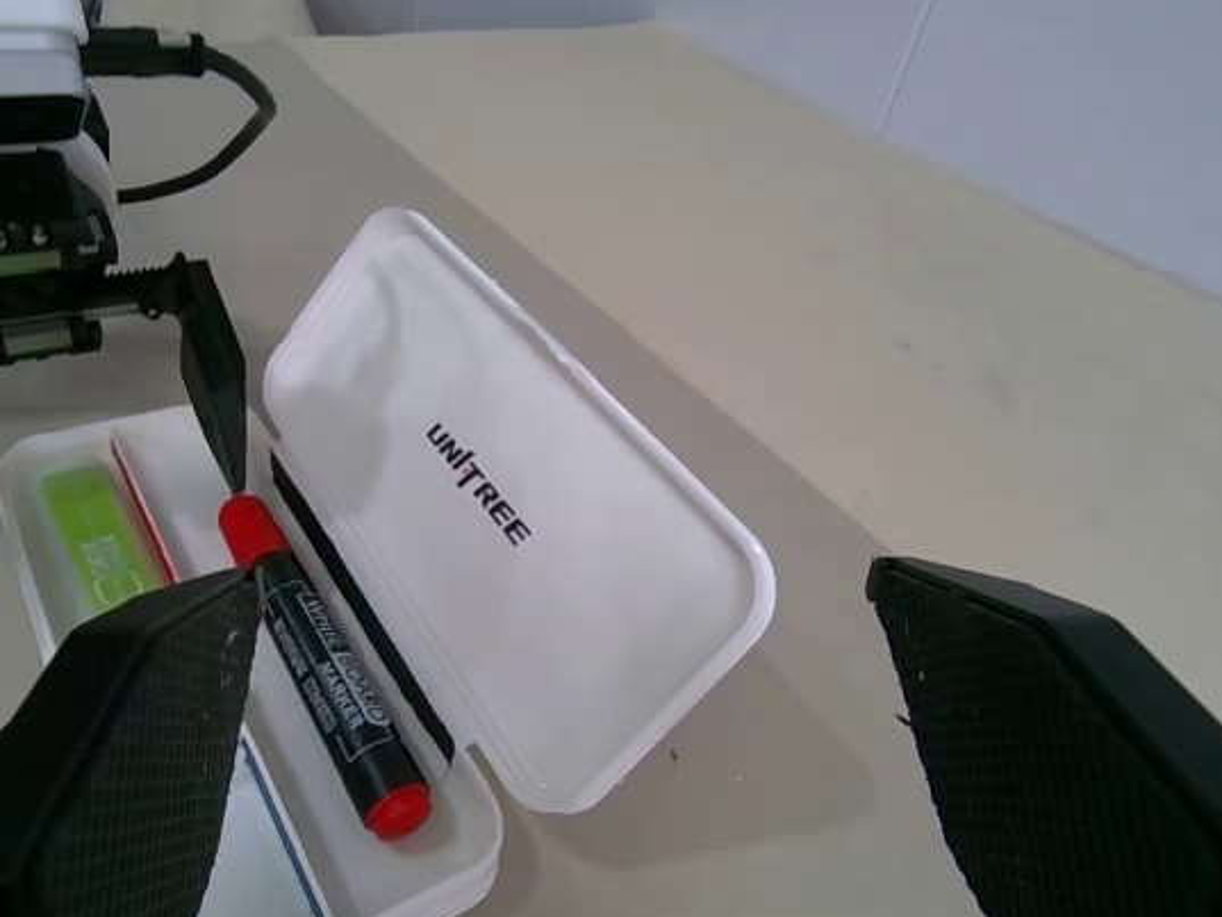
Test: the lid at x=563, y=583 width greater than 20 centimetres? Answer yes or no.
no
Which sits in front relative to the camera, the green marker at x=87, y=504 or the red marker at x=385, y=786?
the red marker
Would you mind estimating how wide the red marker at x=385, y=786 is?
1.8 centimetres
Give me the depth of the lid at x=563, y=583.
24.2 centimetres
